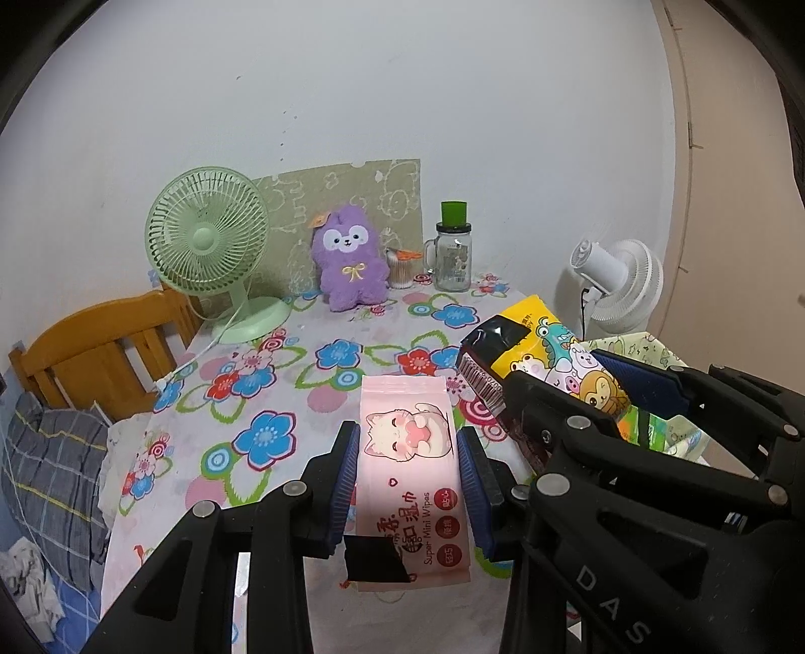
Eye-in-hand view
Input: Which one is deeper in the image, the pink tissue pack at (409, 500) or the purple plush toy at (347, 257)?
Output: the purple plush toy
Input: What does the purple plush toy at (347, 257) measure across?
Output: 120 mm
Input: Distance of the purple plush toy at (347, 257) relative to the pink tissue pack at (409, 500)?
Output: 530 mm
